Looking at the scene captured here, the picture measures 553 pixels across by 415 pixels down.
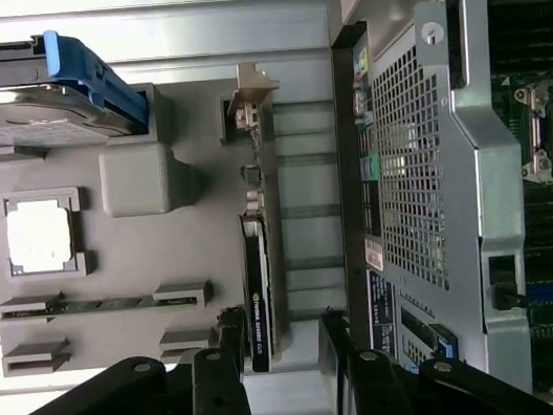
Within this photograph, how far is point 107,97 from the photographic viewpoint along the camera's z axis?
0.626 feet

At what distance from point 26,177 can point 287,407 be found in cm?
26.2

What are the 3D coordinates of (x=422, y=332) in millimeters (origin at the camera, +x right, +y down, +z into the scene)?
(74, 63, 211)

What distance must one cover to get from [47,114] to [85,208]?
0.415 ft

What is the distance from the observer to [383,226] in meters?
0.259

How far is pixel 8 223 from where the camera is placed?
281mm

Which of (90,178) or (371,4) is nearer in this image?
(371,4)

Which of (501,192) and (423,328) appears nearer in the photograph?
(501,192)

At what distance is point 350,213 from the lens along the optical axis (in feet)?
0.986

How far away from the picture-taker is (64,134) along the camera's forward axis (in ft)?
0.781

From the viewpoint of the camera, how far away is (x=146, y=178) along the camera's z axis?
16.4cm

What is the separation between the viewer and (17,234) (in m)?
0.281

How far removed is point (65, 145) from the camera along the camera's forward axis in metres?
0.279

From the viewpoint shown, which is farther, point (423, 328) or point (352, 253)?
point (352, 253)

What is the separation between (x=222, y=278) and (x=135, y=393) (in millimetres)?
219

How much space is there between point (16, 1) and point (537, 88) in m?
0.389

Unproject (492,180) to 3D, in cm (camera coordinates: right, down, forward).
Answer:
(7.7, -1.0, 14.9)

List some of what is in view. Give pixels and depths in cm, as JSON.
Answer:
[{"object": "grey moulded tray", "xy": [135, 260], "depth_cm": 30.3}, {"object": "silver bracket", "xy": [251, 92], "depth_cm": 19.8}]
